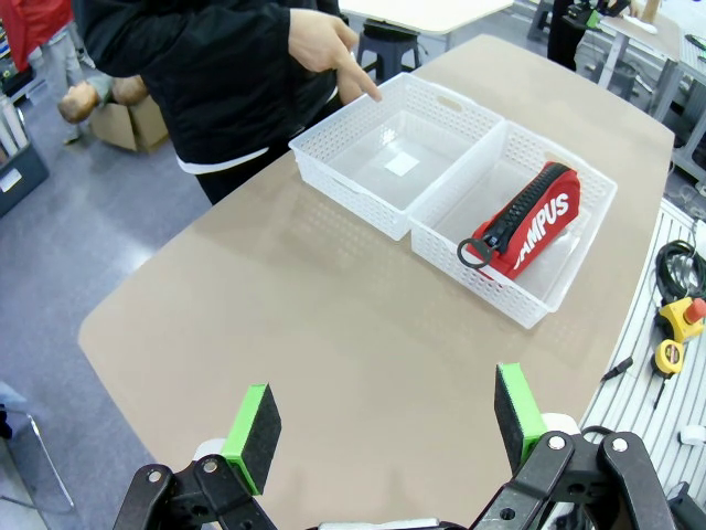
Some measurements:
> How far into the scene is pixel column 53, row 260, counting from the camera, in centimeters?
Approximately 171.3 cm.
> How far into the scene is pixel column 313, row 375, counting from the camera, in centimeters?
Approximately 45.5 cm.
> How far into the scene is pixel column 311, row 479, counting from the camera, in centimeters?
Approximately 39.0 cm.
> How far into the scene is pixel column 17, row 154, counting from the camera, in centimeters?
Approximately 182.7 cm.
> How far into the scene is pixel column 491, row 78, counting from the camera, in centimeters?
Approximately 81.1 cm.
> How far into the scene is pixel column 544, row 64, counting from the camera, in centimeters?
Approximately 87.1 cm.
